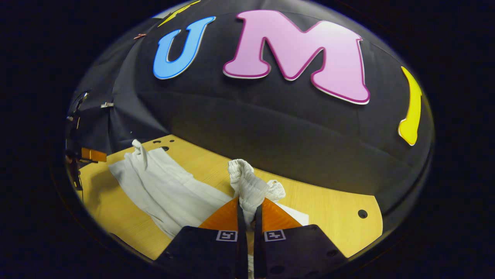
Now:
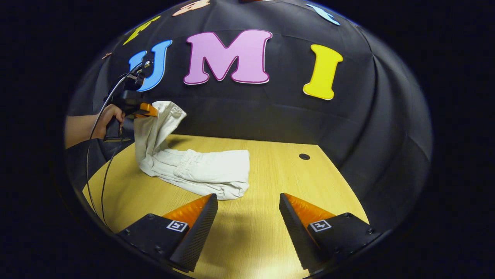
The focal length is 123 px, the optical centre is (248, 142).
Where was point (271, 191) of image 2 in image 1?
out of view
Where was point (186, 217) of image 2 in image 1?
on the gripper
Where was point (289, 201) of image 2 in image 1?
on the gripper
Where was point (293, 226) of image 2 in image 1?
on the gripper
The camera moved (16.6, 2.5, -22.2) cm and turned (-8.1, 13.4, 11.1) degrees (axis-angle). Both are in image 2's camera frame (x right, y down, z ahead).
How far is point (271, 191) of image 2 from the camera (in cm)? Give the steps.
Same point in image 1: out of view, so can't triangulate
Depth by eye ≈ 34.8 cm
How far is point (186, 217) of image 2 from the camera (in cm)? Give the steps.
Same point in image 1: it moves with the camera, so can't triangulate
Depth by eye ≈ 8.2 cm
